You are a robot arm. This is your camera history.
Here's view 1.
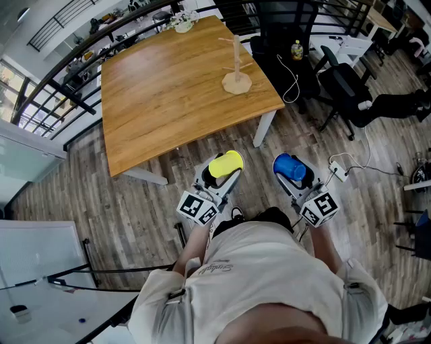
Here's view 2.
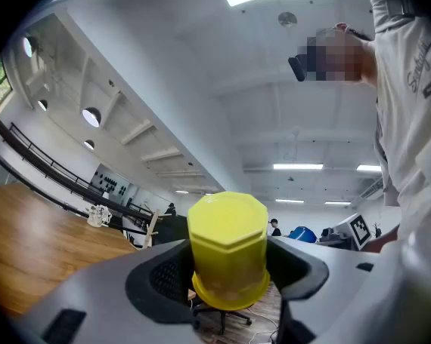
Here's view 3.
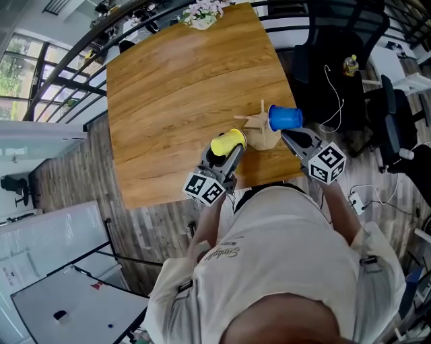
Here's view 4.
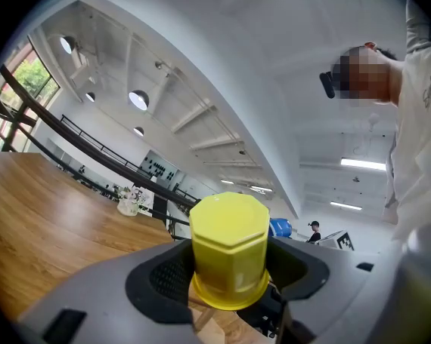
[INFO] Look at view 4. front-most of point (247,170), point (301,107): point (301,107)
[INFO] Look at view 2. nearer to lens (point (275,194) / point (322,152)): point (322,152)
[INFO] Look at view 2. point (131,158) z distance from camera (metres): 5.87
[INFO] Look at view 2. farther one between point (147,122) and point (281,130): point (147,122)
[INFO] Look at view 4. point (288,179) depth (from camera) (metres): 2.73
